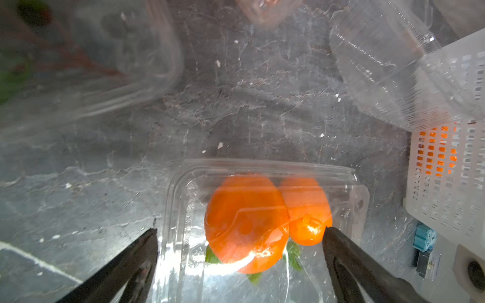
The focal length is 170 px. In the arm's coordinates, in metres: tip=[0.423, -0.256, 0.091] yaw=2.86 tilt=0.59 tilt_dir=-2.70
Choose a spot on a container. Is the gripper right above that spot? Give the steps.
Container: at (189, 280)
Spot straight below the gripper: (206, 195)
Gap right in the image ≈ -0.017 m
Gap up in the image ≈ -0.078 m
Image right, in the arm's axes = (cos(yaw), sin(yaw)) = (cos(2.86), sin(2.86)) = (-0.961, 0.278)
Image up, in the arm's axes = (-sin(yaw), cos(yaw)) = (-0.278, -0.961)
Move = gap right × image right + gap up × image up = -0.017 × (-0.961, 0.278) + (-0.078) × (-0.278, -0.961) = (0.038, 0.070) m
Target = tip + move = (0.423, -0.256) + (0.038, 0.070) = (0.461, -0.186) m
Distance to move = √(0.038² + 0.070²) = 0.080 m
Lined up (within 0.02 m)? 0.080 ≥ 0.02, so no
